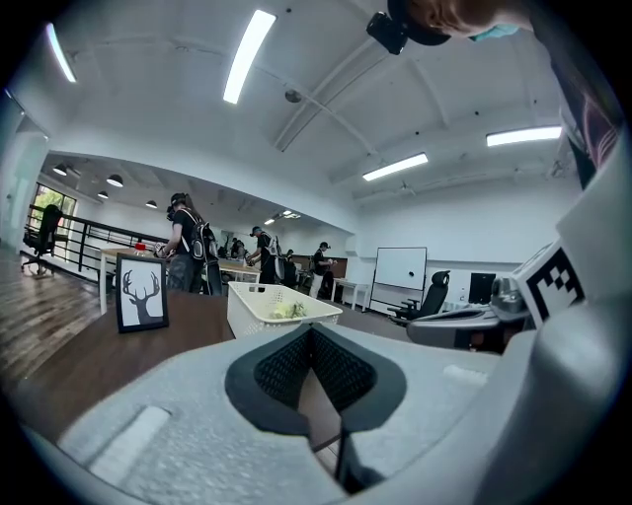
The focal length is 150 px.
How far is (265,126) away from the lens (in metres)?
2.427

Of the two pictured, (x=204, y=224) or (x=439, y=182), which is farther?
(x=439, y=182)

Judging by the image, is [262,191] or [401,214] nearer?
[262,191]

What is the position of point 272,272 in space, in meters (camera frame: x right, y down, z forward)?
(-0.761, 0.438, 2.783)

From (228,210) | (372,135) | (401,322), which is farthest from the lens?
(228,210)

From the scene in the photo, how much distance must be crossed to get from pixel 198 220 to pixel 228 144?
209.1cm

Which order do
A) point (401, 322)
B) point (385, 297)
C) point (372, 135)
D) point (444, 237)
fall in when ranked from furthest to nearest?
point (385, 297) → point (444, 237) → point (372, 135) → point (401, 322)

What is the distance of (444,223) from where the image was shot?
2.536m

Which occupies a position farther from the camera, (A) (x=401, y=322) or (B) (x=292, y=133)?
(B) (x=292, y=133)

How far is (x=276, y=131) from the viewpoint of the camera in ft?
8.384

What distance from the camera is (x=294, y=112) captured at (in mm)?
2084

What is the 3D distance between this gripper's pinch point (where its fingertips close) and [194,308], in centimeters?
66.0

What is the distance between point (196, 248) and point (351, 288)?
12.951 ft

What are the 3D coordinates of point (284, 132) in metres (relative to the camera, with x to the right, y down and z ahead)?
(-0.517, -2.257, 2.415)

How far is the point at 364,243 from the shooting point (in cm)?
410.1

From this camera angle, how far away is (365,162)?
9.584ft

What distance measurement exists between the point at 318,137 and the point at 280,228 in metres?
4.578

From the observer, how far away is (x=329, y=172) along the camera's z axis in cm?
360.8

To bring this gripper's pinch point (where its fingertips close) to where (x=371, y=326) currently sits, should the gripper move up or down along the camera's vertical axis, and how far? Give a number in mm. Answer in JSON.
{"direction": "down", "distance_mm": 345}

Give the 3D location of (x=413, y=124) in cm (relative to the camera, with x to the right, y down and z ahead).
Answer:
(167.0, -206.9, 174.3)

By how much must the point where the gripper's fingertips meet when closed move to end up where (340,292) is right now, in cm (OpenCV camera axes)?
(87.3, 128.0, 440.6)

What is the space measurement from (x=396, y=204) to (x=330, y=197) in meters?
1.748

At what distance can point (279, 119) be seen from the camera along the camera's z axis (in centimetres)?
225.5

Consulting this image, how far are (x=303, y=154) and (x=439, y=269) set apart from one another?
3900mm

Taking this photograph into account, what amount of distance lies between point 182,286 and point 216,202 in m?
4.590

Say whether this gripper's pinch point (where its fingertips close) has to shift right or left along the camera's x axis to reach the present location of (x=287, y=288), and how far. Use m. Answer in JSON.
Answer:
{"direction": "left", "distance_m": 0.113}

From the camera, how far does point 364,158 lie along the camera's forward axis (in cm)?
285.2
